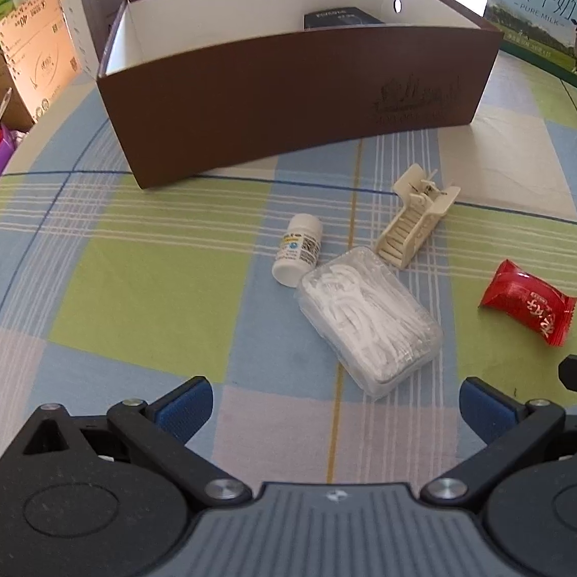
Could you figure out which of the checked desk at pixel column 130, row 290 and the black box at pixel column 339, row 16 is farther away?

the black box

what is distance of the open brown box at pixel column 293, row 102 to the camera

about 11.0 in

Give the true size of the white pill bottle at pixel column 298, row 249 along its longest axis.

about 2.1 in

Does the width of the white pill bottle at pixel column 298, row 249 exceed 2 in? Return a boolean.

false

